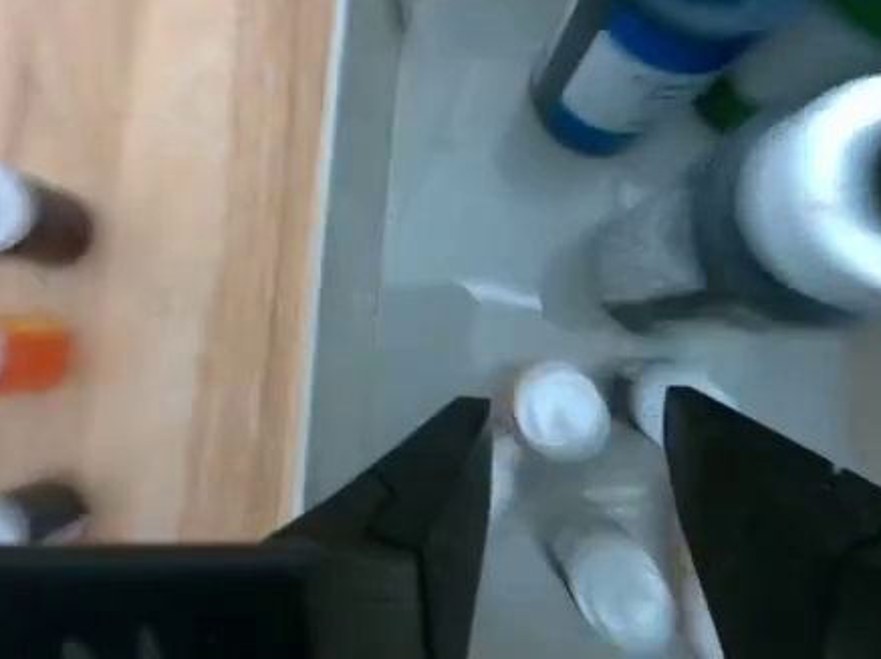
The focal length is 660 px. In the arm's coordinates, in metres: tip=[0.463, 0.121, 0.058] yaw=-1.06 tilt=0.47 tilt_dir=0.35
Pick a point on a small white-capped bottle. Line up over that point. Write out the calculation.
Small white-capped bottle: pixel (561, 414)
Where the gripper would land: (563, 403)
Error right in the image ≈ 0.000 m
Error up in the image ≈ -0.001 m
Image right, in the arm's axes = (cos(yaw), sin(yaw)) = (cos(-1.06), sin(-1.06)) = (0.489, -0.872)
Image up, in the arm's axes = (-sin(yaw), cos(yaw)) = (0.872, 0.489)
Move = error right * image right + error up * image up = 0.000 * (0.489, -0.872) + (-0.001) * (0.872, 0.489) = (-0.001, 0.000) m
Target = tip + move = (0.463, 0.121) + (-0.001, 0.000) = (0.462, 0.121) m
Length of the move = sqrt((-0.001)^2 + 0.000^2) = 0.001 m
Lined up before the move (within 0.02 m)? 0.001 < 0.02, so yes
